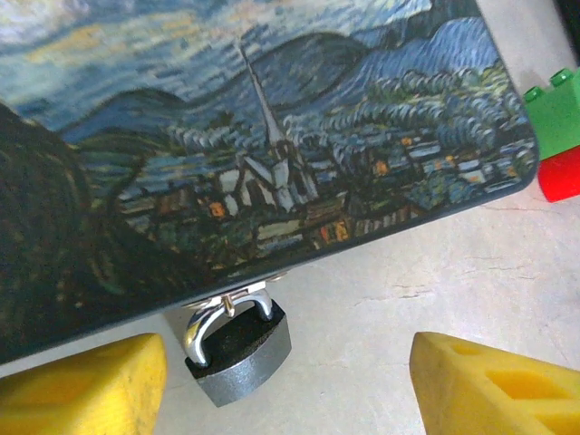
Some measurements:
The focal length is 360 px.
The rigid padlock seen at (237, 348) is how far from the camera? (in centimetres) 9.6
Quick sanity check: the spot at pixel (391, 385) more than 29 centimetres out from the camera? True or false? False
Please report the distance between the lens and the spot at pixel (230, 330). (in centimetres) 10.0
